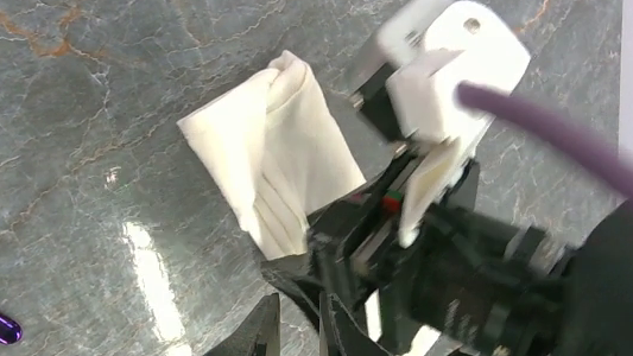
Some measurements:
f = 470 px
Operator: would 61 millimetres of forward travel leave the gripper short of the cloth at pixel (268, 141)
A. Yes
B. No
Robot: A.
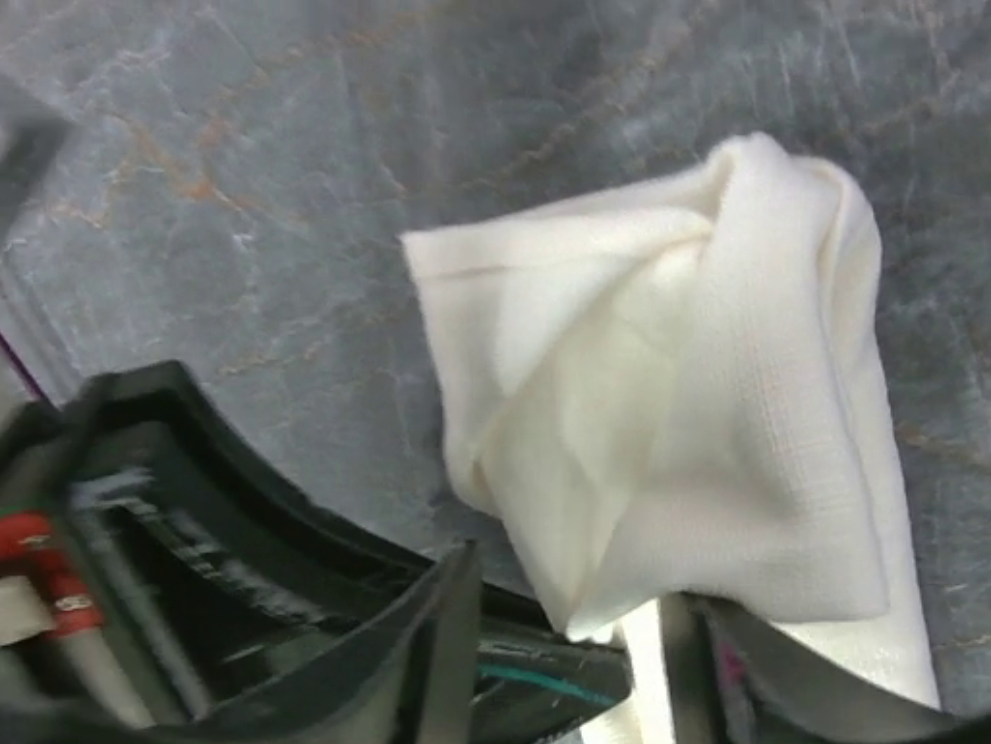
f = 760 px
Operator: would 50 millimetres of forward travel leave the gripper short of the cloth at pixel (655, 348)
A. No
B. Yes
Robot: A.
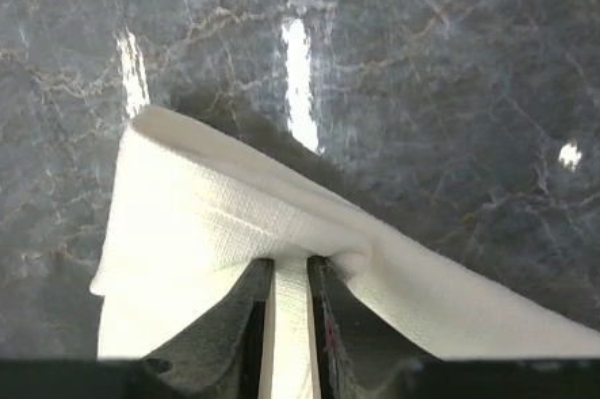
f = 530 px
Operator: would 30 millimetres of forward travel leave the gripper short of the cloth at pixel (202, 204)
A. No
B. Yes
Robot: A.
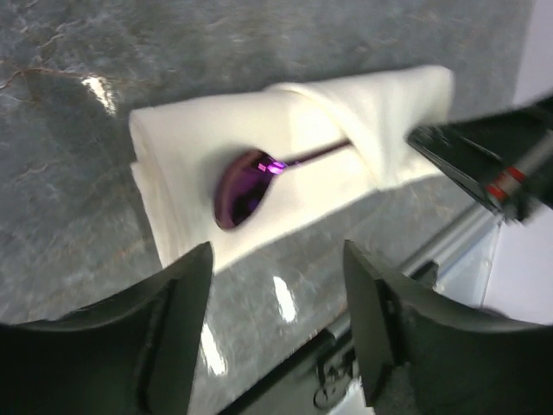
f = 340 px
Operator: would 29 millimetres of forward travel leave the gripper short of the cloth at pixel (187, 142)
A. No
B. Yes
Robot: B.
